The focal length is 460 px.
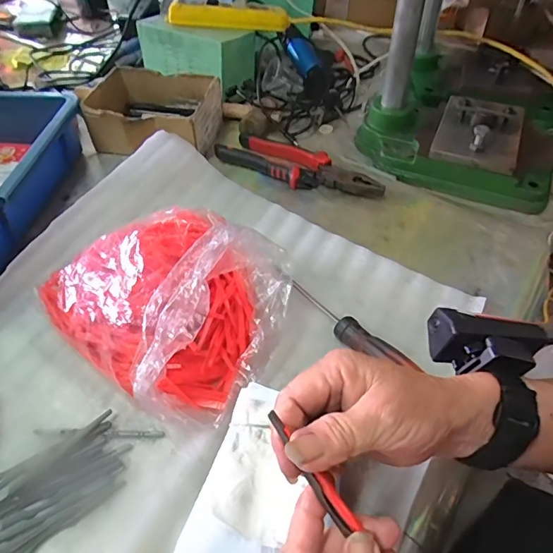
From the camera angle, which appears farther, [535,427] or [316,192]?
[316,192]

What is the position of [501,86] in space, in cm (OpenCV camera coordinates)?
(33.7, -28.4, 68.3)

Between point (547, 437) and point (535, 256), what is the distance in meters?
0.285

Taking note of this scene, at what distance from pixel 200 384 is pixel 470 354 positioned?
0.212m

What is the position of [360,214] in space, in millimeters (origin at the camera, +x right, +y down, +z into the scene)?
(101, -75, 552)

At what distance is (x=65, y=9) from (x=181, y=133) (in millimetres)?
728

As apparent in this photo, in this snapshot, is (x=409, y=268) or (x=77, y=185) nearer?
(x=409, y=268)

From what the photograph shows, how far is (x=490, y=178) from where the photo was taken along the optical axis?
562mm

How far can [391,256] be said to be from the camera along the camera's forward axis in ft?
1.636

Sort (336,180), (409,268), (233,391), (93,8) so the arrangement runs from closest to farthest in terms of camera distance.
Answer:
(233,391)
(409,268)
(336,180)
(93,8)

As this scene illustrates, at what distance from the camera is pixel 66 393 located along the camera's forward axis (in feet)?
1.281

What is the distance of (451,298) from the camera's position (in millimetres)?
458

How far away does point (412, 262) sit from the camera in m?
0.490

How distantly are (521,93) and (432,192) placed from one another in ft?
0.835

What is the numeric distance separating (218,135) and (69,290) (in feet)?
1.184

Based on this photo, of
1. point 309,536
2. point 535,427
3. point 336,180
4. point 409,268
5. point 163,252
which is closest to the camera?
point 309,536

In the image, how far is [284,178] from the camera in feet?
1.918

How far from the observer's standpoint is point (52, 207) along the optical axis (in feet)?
1.857

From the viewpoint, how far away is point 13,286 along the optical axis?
455 mm

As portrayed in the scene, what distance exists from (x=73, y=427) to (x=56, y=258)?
187 millimetres

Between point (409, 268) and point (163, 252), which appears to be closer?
point (163, 252)

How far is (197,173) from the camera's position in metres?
0.575

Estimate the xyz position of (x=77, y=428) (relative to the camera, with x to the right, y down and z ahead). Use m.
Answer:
(-0.161, 0.123, 0.368)
